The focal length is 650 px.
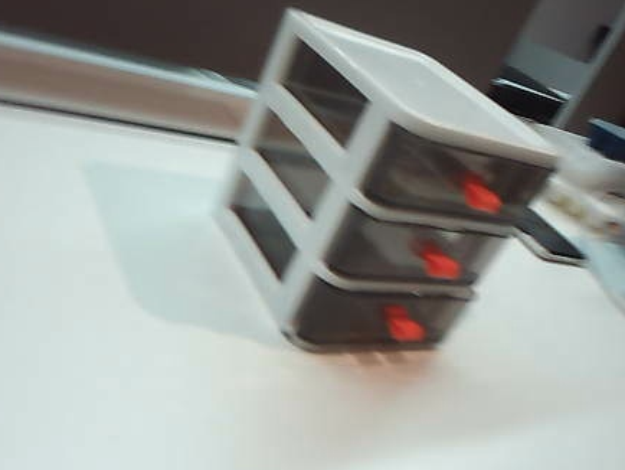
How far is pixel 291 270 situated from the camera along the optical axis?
399 millimetres

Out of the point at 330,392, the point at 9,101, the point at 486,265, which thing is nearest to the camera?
the point at 330,392

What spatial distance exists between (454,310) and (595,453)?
0.442 feet

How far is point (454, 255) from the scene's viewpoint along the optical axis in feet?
1.361

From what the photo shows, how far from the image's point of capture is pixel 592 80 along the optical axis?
3.552 ft

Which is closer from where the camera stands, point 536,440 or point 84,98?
point 536,440

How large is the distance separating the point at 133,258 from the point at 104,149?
0.145m

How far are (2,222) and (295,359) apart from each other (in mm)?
188

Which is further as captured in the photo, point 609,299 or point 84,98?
point 609,299

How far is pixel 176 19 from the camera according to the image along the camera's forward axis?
0.687m

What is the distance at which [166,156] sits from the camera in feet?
1.818

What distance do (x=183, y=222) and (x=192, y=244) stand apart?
0.028 m

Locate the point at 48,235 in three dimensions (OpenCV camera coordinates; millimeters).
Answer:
(-156, 1, 396)

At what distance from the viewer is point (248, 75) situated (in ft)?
2.497

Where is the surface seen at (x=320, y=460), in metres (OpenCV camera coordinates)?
(0.004, 0.114, 0.324)

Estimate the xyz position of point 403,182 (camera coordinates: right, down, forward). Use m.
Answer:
(0.050, -0.029, 0.355)

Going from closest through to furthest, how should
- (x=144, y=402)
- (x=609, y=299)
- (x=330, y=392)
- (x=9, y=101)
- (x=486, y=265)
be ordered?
1. (x=144, y=402)
2. (x=330, y=392)
3. (x=486, y=265)
4. (x=9, y=101)
5. (x=609, y=299)

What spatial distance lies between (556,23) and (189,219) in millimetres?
910

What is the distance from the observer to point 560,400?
472mm

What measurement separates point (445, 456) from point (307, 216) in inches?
6.37

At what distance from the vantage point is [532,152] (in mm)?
386

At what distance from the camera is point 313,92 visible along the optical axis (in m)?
0.421

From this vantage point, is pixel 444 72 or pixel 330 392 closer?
pixel 330 392
